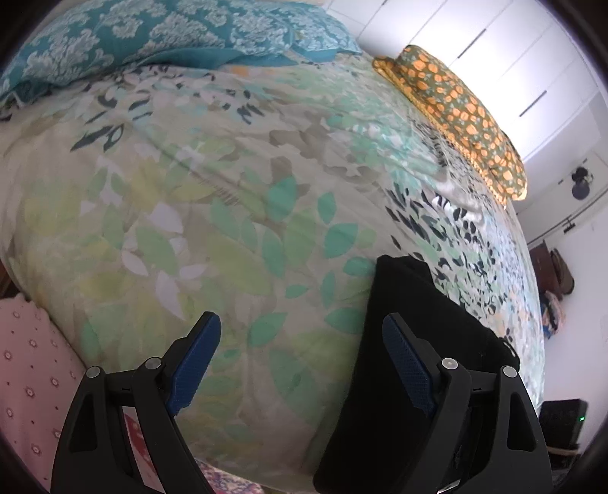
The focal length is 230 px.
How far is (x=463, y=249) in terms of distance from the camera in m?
0.415

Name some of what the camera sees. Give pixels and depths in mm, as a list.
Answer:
- black pants (402, 300): 205 mm
- leafy quilt (213, 212): 198 mm
- orange-patterned cushion (456, 110): 713 mm

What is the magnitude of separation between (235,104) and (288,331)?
320 mm

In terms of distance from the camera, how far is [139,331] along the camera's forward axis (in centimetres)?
12.4

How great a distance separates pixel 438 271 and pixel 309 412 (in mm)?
290

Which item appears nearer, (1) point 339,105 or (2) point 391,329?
(2) point 391,329

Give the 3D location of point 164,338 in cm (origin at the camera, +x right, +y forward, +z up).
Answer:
(-9.1, 13.1, -5.8)

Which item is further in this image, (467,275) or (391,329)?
(467,275)

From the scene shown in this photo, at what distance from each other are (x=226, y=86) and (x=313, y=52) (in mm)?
479

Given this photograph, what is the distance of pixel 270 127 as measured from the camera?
299 millimetres

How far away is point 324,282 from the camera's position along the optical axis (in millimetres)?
217

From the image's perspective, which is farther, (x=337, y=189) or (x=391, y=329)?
(x=337, y=189)

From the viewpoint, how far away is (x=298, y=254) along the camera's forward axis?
218 mm

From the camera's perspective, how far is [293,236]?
0.226m

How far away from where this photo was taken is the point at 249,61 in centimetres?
36.8

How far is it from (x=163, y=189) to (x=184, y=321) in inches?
4.81

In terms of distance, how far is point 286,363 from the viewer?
162 millimetres

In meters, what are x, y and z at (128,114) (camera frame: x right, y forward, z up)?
(-0.217, 0.196, 0.173)
